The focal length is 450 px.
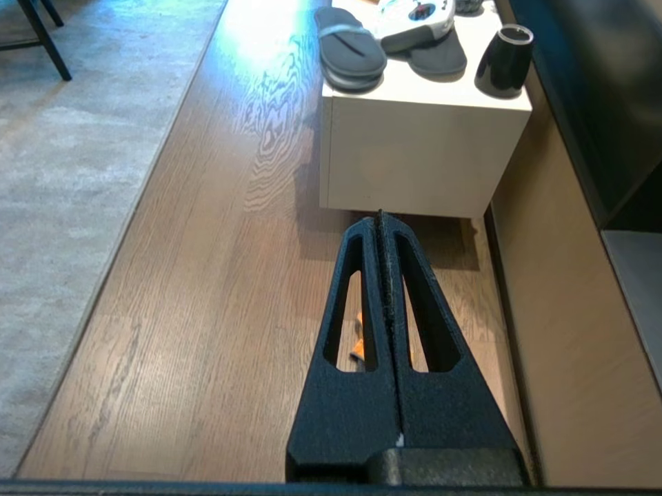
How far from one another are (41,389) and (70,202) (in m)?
0.498

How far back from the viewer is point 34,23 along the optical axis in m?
1.314

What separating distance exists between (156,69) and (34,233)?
2.396 feet

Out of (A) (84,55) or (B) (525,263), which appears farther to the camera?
(A) (84,55)

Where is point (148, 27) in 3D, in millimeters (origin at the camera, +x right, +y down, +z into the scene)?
(-693, -839, 1671)

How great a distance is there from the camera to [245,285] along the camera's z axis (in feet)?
3.329

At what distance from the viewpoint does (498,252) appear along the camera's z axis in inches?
41.18

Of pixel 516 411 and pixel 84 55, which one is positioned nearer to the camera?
pixel 516 411

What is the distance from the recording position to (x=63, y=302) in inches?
37.96

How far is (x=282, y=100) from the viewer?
56.72 inches

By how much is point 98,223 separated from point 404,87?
80.3cm

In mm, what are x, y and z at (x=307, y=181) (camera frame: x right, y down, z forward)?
(-68, -185, 1225)

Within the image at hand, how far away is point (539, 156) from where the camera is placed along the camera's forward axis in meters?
0.871

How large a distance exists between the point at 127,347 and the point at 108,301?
0.128 metres

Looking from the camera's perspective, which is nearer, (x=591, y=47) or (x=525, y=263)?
(x=591, y=47)

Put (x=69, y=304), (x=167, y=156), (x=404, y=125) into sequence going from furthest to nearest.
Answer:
(x=167, y=156) → (x=69, y=304) → (x=404, y=125)

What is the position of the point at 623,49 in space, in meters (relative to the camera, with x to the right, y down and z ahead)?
(0.439, -0.298, 0.643)

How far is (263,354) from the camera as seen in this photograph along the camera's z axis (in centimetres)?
91.5

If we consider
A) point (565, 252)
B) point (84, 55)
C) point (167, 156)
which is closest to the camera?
point (565, 252)

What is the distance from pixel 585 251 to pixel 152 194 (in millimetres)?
1010

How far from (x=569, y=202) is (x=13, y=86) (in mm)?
1637

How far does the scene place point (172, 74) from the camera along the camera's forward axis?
1.496 metres

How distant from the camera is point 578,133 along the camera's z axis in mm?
749
